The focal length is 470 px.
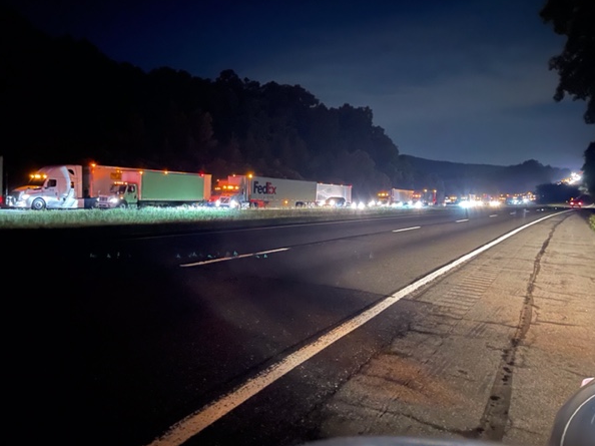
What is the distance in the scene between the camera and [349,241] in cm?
1826

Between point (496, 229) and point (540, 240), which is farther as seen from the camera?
point (496, 229)

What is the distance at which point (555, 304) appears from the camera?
8.66 metres

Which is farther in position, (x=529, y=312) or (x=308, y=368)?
(x=529, y=312)

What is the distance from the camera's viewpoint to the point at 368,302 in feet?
26.9

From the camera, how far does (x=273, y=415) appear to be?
383 cm

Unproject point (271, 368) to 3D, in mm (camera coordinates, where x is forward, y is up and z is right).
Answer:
(4888, -1510, -266)

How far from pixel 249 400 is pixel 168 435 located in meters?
0.84

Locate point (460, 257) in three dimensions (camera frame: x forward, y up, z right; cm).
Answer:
(1496, -108, 514)

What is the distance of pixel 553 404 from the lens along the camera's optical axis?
4.24 metres

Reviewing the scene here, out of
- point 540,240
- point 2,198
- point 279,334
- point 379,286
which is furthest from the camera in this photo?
point 2,198

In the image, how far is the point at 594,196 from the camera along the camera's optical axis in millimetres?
76626

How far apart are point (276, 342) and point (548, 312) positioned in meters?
5.02

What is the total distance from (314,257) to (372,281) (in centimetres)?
342

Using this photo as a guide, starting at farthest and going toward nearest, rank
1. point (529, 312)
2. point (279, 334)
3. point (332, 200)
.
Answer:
point (332, 200)
point (529, 312)
point (279, 334)

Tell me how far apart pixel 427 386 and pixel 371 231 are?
19.2 meters

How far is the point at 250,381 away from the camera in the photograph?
452cm

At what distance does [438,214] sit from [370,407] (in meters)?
45.7

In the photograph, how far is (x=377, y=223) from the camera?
30631 millimetres

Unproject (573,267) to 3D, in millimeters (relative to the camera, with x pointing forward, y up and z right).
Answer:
(13848, -1290, 8065)

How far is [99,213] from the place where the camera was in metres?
23.2

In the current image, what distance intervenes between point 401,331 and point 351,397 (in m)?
2.43

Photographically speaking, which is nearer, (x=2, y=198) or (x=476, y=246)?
(x=476, y=246)
